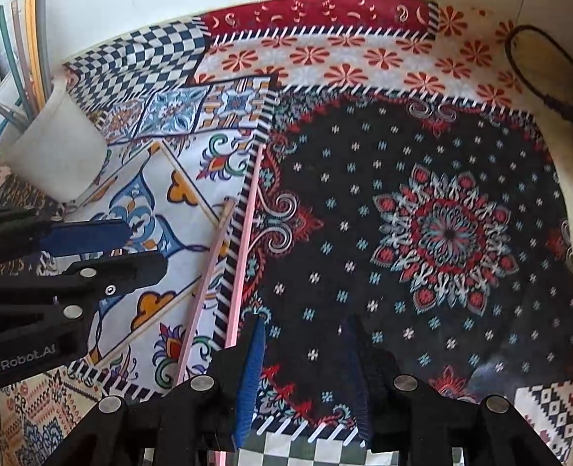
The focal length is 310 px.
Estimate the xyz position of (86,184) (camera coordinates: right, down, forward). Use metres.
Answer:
(-0.193, -0.049, 0.249)

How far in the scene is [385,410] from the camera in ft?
0.222

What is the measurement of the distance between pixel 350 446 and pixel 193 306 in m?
0.130

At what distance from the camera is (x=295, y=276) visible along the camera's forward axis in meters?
0.189

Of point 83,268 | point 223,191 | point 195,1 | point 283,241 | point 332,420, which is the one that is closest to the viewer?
point 83,268

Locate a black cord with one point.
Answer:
[527,85]

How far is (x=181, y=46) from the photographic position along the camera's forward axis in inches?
12.50

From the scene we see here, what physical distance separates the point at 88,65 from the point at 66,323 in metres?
0.448

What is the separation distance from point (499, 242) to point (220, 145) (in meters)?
0.224

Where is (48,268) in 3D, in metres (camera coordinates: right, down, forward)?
(-0.227, 0.030, 0.227)

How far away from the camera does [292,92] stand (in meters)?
0.256

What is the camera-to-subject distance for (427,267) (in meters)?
0.177

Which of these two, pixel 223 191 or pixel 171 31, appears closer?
pixel 223 191

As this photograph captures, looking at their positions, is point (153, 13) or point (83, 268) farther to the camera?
point (153, 13)

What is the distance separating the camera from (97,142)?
0.249 m

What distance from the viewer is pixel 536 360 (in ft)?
0.453

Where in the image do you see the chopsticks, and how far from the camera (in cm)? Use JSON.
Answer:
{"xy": [244, 243], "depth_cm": 20.1}

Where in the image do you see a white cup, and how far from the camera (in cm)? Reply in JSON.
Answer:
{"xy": [58, 143], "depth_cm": 20.1}

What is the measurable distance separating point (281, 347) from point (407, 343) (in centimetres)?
7.4

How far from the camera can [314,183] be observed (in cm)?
21.3
